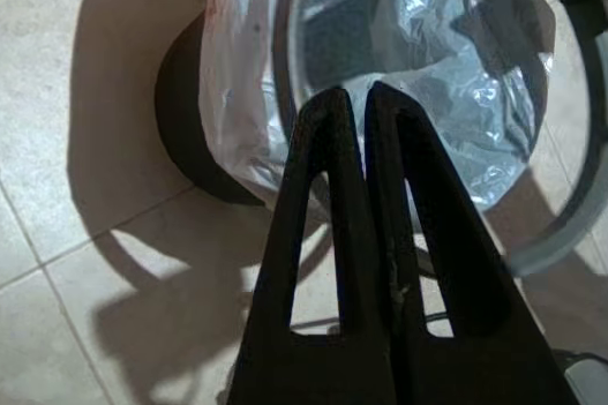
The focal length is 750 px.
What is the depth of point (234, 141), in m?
0.435
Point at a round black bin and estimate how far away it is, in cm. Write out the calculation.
Pixel: (179, 118)
Endpoints: (171, 44), (220, 200)
Size in the image = sqrt((220 - 171)^2 + (200 - 44)^2) = 164 px
Actual size: about 15.6 cm
Depth = focal length * actual size / size in the image = 750 * 15.6 / 164 = 71.3 cm
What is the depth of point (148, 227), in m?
0.698
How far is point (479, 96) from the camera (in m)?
0.543
